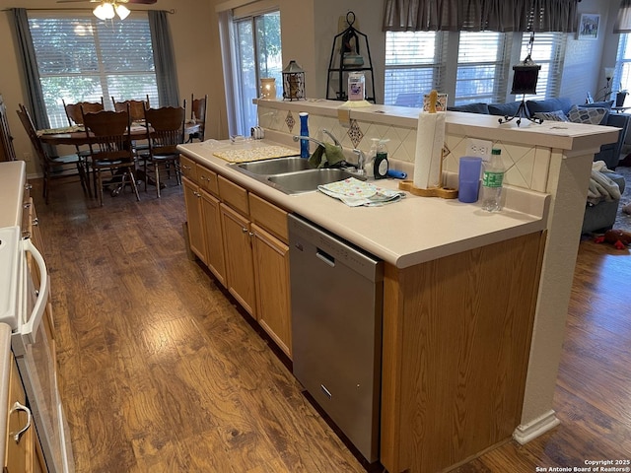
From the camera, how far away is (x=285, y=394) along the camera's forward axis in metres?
2.10

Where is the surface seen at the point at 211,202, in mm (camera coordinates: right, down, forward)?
(-621, -203, 2824)

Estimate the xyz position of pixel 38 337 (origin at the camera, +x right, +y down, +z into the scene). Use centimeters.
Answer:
(-80, 29, 137)

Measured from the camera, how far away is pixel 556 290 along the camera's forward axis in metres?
1.66

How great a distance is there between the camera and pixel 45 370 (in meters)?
1.48

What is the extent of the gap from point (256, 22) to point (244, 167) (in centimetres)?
420

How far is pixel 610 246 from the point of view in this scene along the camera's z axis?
3.62m

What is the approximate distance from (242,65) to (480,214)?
19.6 ft

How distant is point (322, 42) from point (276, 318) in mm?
3569

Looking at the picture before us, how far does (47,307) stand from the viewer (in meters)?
2.14

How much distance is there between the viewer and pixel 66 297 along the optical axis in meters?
3.08

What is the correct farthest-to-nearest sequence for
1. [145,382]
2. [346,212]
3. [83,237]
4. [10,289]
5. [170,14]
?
[170,14]
[83,237]
[145,382]
[346,212]
[10,289]

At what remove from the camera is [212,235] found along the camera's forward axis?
9.64 feet

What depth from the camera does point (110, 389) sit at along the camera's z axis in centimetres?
218

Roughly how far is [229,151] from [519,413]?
7.16 ft

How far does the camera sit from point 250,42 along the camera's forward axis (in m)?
6.38

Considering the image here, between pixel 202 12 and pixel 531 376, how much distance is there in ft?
22.9

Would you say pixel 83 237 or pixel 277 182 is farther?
pixel 83 237

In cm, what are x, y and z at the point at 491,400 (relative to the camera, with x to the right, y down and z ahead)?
(63, 59, 169)

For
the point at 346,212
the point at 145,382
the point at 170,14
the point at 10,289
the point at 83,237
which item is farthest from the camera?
the point at 170,14

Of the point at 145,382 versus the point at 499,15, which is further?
the point at 499,15

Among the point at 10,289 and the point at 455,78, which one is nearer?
the point at 10,289

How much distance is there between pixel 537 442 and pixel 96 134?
477cm
